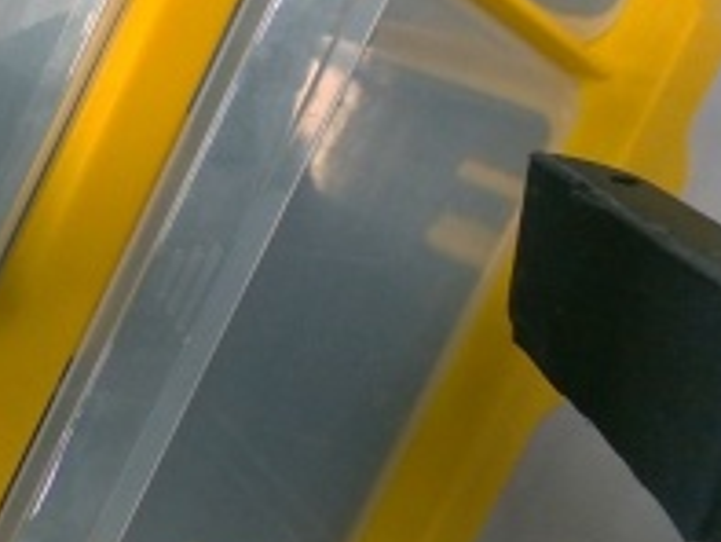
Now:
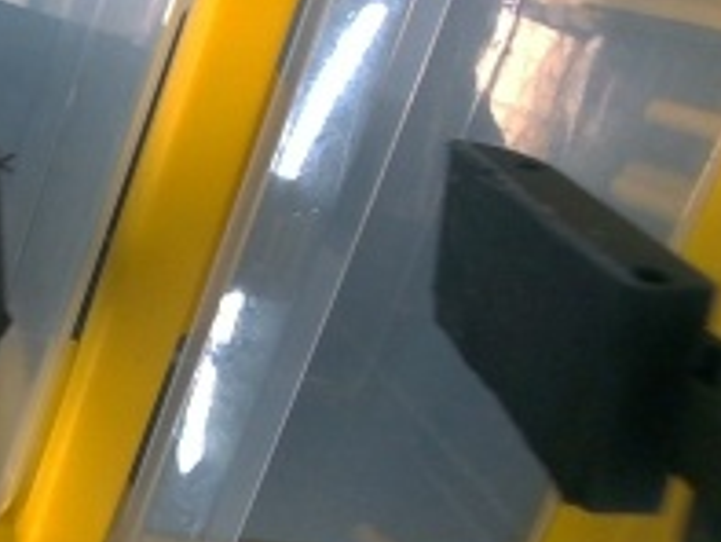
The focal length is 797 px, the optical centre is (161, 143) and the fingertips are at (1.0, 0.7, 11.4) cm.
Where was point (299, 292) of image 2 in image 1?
[194, 322]
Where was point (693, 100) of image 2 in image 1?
[500, 165]
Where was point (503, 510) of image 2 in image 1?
[318, 525]
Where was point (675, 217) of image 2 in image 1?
[482, 268]
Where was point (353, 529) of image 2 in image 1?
out of view
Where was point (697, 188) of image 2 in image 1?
[502, 242]
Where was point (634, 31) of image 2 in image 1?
[451, 99]
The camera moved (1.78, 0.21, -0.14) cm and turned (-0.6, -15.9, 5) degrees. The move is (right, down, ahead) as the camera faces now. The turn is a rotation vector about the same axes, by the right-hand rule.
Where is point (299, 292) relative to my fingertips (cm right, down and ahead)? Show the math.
Match in image 1: (194, 322)
Lens distortion: small
Without the rotation = (194, 322) rotated by (0.6, 15.9, -5) degrees = (440, 309)
Disparity in x = 440 − 299 = 141 px
Pixels from centre = 440 − 161 = 279 px
Depth = (focal length × move right − pixels from centre × move ahead) / disparity = (797 × 1.78 − 279 × (-0.14)) / 141 = (1418.66 − (-39.06)) / 141 = 1457.72 / 141 = 10.3 cm
Right of the camera = (x − centre x) × depth / focal length = (299 − 161) × 10.3 / 797 = 1.8 cm
Down from the camera = (y − centre y) × depth / focal length = (292 − 143) × 10.3 / 797 = 1.9 cm
Offset = (right, down, depth) − fingertips = (1.8, 1.9, 10.3) − (1.0, 0.7, 11.4) = (0.8, 1.2, -1.1) cm
If I closed now, would that point be between the fingertips? yes
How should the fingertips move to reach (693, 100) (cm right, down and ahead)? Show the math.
Match in image 1: (500, 165)
Lens distortion: small
Without the rotation = (500, 165) rotated by (0.6, 15.9, -5) degrees = (805, 114)
Disparity in x = 805 − 693 = 112 px
Pixels from centre = 805 − 161 = 644 px
Depth = (focal length × move right − pixels from centre × move ahead) / disparity = (797 × 1.78 − 644 × (-0.14)) / 112 = (1418.66 − (-90.16)) / 112 = 1508.82 / 112 = 13.5 cm
Right of the camera = (x − centre x) × depth / focal length = (693 − 161) × 13.5 / 797 = 9.0 cm
Down from the camera = (y − centre y) × depth / focal length = (100 − 143) × 13.5 / 797 = -0.7 cm
Offset = (right, down, depth) − fingertips = (9.0, -0.7, 13.5) − (1.0, 0.7, 11.4) = (8.0, -1.4, 2.1) cm
If I closed now, would that point be between the fingertips? no
